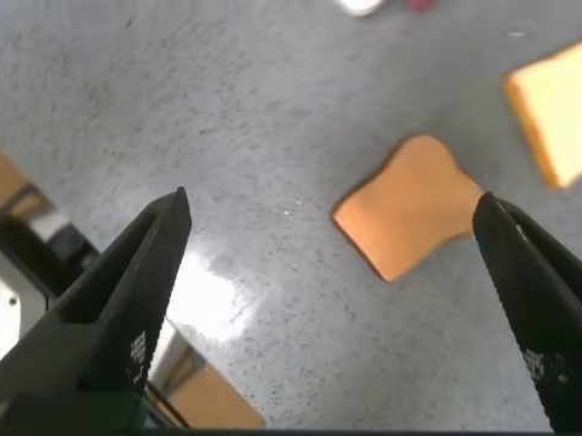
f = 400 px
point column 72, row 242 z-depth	417 mm
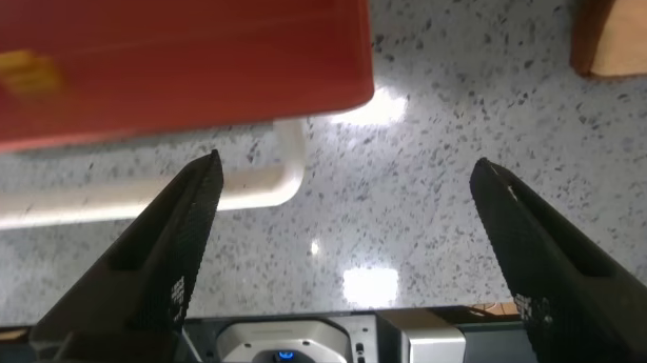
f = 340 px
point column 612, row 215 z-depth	181 mm
